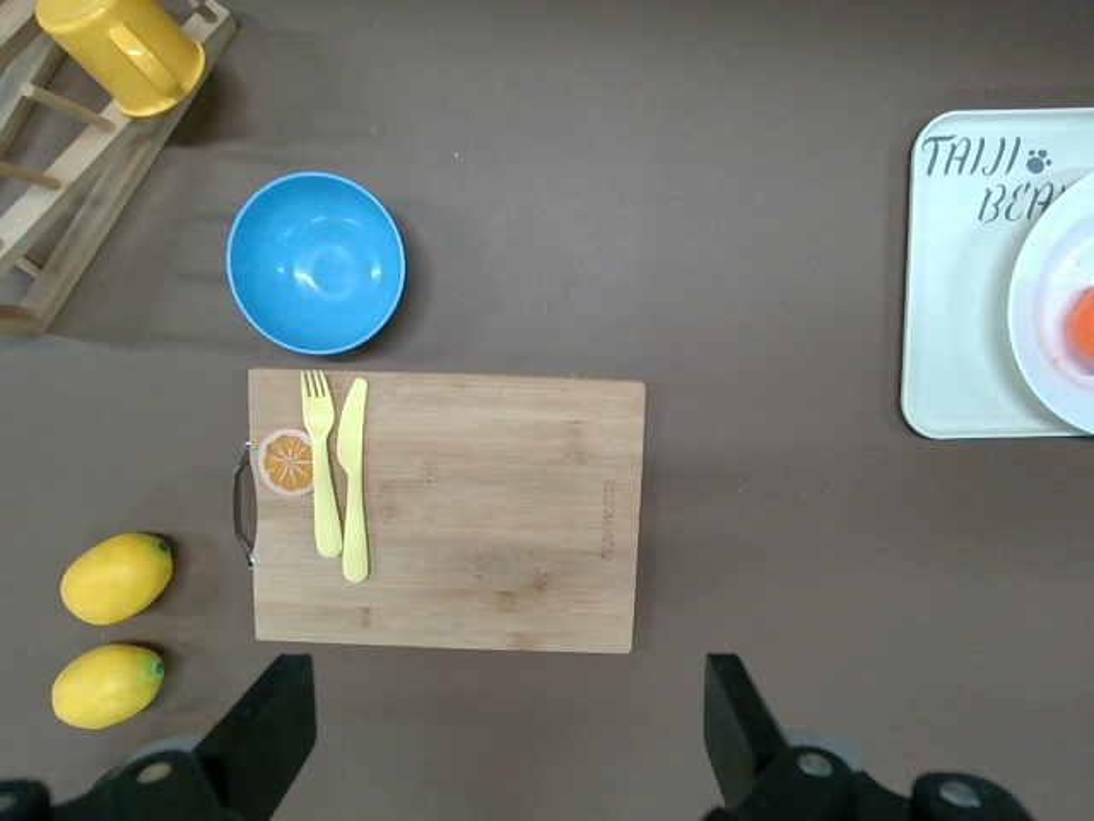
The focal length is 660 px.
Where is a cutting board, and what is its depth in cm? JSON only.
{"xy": [503, 479], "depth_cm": 55.7}
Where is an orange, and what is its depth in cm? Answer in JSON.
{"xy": [286, 448], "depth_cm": 55.0}
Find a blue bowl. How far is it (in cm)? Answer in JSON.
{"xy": [317, 260], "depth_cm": 53.3}
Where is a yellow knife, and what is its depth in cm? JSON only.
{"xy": [351, 428], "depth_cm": 54.8}
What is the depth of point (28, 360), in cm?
55.7
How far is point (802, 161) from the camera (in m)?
0.539
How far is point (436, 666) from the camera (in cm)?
59.2
